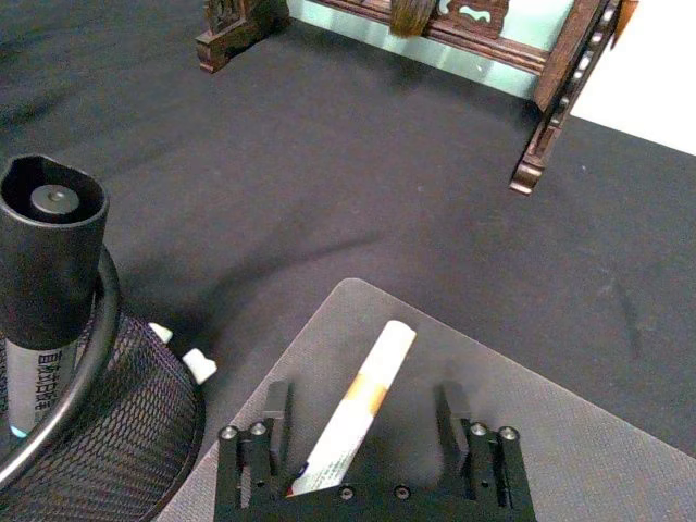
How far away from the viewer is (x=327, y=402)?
0.186 meters

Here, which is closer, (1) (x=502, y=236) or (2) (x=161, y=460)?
(2) (x=161, y=460)

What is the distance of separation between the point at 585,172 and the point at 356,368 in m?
0.202

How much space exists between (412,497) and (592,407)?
0.127m

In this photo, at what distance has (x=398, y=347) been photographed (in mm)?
197

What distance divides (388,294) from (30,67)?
13.00 inches

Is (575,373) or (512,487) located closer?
(512,487)

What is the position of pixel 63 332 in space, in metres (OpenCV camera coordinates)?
(-0.068, 0.017, 0.103)

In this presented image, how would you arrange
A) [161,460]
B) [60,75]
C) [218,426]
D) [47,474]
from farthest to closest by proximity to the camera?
[60,75] → [218,426] → [161,460] → [47,474]

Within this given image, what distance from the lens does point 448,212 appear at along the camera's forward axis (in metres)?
0.253

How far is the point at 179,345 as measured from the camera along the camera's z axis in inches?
7.93

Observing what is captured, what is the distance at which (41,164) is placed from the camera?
0.085 metres

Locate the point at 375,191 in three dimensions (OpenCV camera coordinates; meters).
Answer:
(0.018, -0.042, 0.261)

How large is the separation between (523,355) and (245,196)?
0.176 meters

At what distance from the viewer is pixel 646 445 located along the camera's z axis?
17.8 cm

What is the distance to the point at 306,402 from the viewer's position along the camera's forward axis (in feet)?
0.610

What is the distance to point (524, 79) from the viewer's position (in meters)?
0.318

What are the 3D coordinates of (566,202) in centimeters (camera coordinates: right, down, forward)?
(13.4, -3.6, 25.9)

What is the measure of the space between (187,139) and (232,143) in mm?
30

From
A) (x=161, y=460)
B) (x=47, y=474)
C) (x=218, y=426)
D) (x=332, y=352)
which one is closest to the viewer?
(x=47, y=474)

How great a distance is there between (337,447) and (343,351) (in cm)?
4.4

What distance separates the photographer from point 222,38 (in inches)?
12.74

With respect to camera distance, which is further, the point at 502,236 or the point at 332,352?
the point at 502,236
